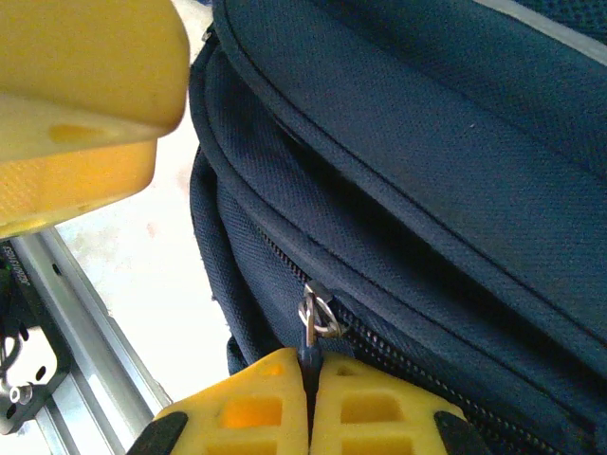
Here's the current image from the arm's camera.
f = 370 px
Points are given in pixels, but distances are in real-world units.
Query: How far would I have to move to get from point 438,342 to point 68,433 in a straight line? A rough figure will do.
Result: I get 26 centimetres.
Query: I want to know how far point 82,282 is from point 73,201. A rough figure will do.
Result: approx 22 centimetres
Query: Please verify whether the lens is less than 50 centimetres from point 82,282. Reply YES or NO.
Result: YES
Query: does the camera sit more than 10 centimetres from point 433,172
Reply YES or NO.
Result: NO
